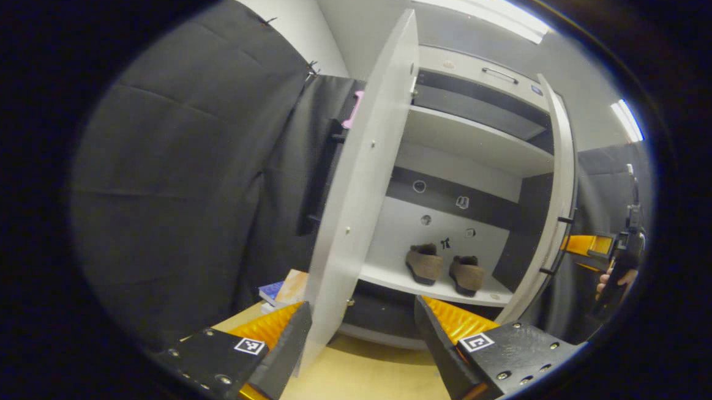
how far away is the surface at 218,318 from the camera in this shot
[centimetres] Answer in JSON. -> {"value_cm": 76.4}
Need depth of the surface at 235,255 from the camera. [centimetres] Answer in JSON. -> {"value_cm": 94.1}
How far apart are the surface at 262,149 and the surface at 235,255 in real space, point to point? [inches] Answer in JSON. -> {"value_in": 28.8}
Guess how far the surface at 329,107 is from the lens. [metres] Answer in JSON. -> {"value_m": 1.186}
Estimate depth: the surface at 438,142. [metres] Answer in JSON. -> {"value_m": 0.543}
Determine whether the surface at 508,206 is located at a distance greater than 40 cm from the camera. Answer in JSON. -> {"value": true}
